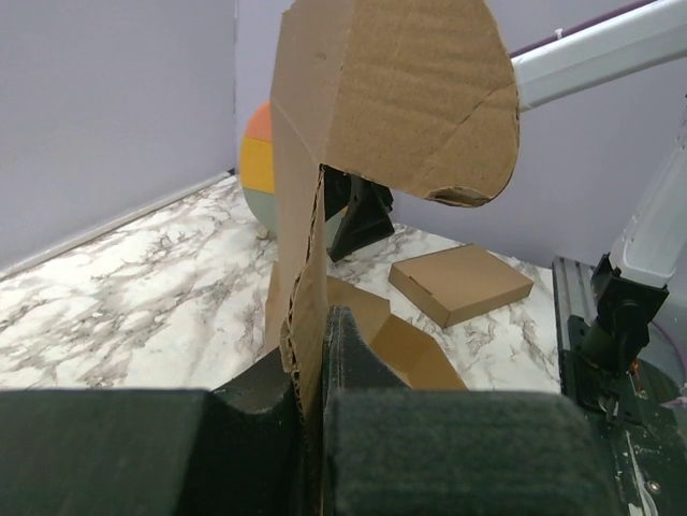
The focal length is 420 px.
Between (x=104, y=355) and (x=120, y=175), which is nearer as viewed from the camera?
(x=104, y=355)

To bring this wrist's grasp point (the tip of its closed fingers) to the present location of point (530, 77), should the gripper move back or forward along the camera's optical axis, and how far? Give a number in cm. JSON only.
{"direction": "forward", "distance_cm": 28.1}

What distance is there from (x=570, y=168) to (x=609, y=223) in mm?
130

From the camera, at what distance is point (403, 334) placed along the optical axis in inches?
18.17

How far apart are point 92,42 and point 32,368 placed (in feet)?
1.492

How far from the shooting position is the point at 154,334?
1.642ft

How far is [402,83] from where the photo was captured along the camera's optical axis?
0.091 metres

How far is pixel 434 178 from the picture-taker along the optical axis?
0.301 feet

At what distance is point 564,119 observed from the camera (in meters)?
0.725

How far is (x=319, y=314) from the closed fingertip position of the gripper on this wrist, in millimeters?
43

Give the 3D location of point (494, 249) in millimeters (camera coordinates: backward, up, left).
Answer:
(-878, 29, -307)

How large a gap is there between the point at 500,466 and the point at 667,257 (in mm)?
557

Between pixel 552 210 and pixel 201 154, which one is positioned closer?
pixel 552 210

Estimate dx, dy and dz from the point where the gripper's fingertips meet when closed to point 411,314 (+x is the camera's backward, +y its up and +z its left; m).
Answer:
(-0.465, -0.055, -0.101)

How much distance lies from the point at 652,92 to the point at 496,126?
78.1cm

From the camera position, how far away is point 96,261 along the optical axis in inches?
23.82

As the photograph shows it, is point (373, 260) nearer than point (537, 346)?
No

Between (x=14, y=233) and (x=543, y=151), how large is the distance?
85.3 cm

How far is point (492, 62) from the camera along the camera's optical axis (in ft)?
0.273

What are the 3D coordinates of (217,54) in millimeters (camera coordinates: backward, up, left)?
(-838, 420, 261)

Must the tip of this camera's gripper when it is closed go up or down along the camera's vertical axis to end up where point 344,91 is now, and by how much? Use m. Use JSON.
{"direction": "up", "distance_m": 0.058}

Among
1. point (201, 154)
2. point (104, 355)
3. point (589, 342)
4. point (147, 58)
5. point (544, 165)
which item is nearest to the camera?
point (104, 355)

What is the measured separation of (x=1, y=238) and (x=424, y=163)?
673 millimetres

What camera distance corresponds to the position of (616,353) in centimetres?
53.4

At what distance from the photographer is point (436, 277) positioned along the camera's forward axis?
648 mm

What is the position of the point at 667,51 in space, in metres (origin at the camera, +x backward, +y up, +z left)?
(-0.387, 0.197, -0.296)

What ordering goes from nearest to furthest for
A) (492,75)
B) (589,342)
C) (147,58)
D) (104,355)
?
(492,75) < (104,355) < (589,342) < (147,58)
